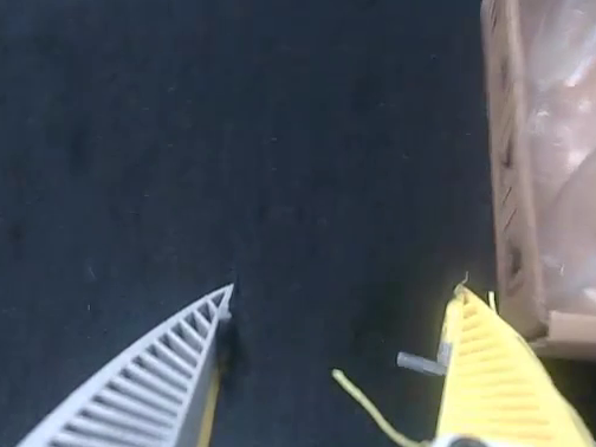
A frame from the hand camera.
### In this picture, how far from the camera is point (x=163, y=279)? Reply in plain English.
I'd say 21.0 cm.

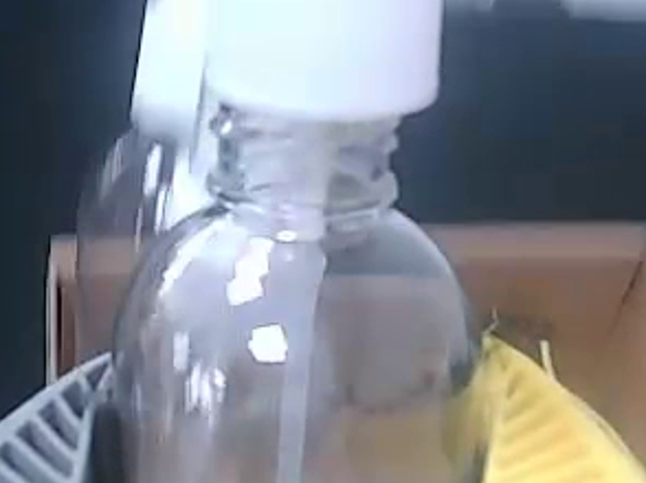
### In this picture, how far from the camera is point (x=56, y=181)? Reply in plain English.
I'd say 34.4 cm.

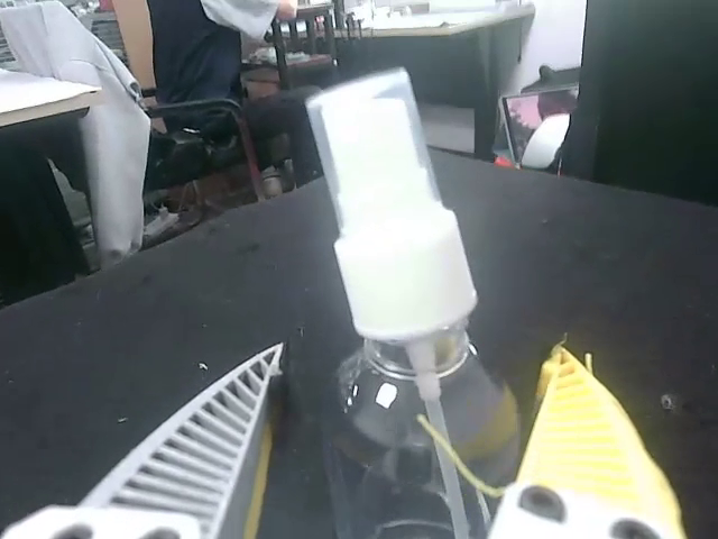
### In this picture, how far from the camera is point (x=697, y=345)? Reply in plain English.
I'd say 24.1 cm.

